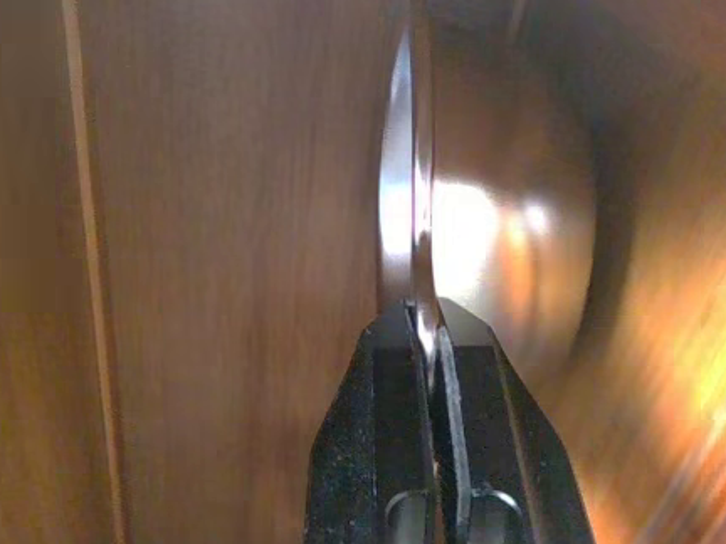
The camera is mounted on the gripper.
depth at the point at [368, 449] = 0.07 m
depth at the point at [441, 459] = 0.08 m
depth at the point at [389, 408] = 0.08 m
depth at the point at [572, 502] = 0.07 m
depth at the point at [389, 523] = 0.07 m
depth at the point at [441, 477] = 0.08 m
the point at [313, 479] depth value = 0.07 m
